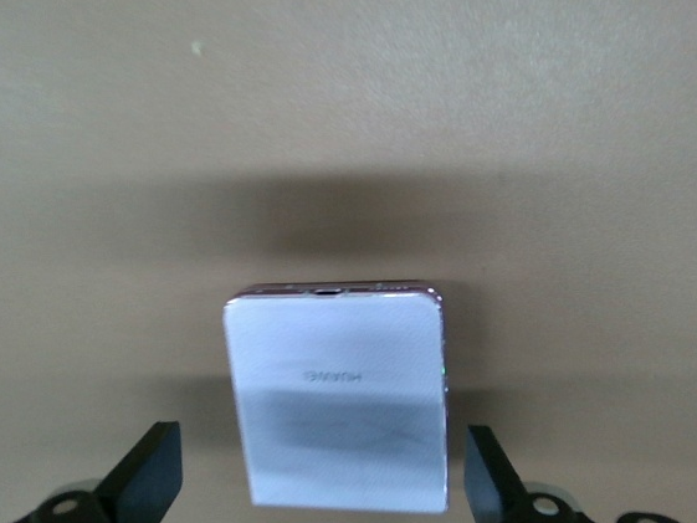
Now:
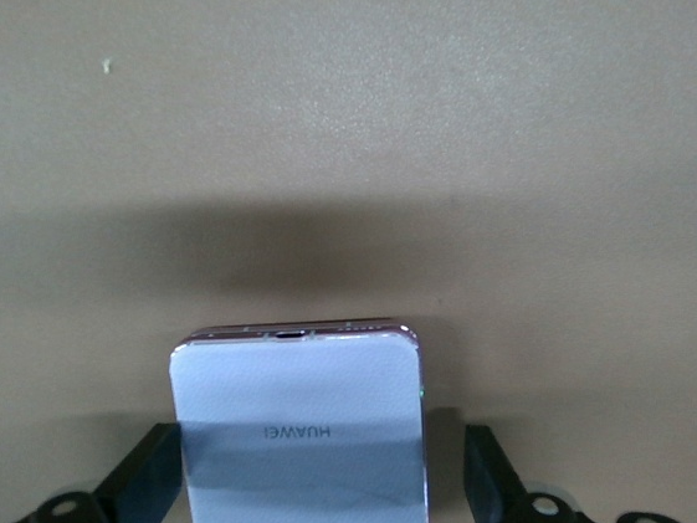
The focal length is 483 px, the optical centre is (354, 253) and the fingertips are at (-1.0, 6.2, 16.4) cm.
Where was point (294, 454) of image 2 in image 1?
[329, 396]
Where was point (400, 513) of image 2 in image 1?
[422, 453]
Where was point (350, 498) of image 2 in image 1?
[378, 436]
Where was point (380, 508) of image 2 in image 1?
[404, 447]
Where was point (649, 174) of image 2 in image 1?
[695, 158]
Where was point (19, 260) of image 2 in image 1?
[118, 216]
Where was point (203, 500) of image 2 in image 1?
[252, 434]
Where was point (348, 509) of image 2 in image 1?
[375, 447]
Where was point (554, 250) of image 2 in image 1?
[595, 227]
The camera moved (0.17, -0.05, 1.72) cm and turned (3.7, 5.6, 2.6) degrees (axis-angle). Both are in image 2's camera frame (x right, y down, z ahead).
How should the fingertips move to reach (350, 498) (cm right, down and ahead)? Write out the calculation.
Match in image 1: (378, 436)
Lens distortion: small
Without the rotation = (378, 436) rotated by (-3.7, -5.6, -2.6) degrees = (340, 472)
Parallax in y = 472 − 498 = -26 px
Pixels from centre = 472 − 253 = 219 px
Depth = (focal length × move down − pixels from centre × move ahead) / parallax = (483 × (-0.05) − 219 × 1.72) / (-26) = (-24.15 − 376.68) / (-26) = -400.83 / (-26) = 15.4 cm
Right of the camera = (x − centre x) × depth / focal length = (350 − 354) × 15.4 / 483 = -0.1 cm
Down from the camera = (y − centre y) × depth / focal length = (498 − 253) × 15.4 / 483 = 7.8 cm
From the fingertips = (right, down, depth) − fingertips = (-0.1, 7.8, 15.4) − (-1.0, 6.2, 16.4) = (0.9, 1.6, -1.0) cm
Between the fingers? maybe
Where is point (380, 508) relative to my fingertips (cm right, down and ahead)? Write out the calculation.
Match in image 1: (404, 447)
Lens distortion: small
Without the rotation = (404, 447) rotated by (-3.7, -5.6, -2.6) degrees = (367, 481)
Parallax in y = 481 − 508 = -27 px
Pixels from centre = 481 − 253 = 228 px
Depth = (focal length × move down − pixels from centre × move ahead) / parallax = (483 × (-0.05) − 228 × 1.72) / (-27) = (-24.15 − 392.16) / (-27) = -416.31 / (-27) = 15.4 cm
Right of the camera = (x − centre x) × depth / focal length = (380 − 354) × 15.4 / 483 = 0.8 cm
Down from the camera = (y − centre y) × depth / focal length = (508 − 253) × 15.4 / 483 = 8.1 cm
From the fingertips = (right, down, depth) − fingertips = (0.8, 8.1, 15.4) − (-1.0, 6.2, 16.4) = (1.8, 1.9, -1.0) cm
Between the fingers? no
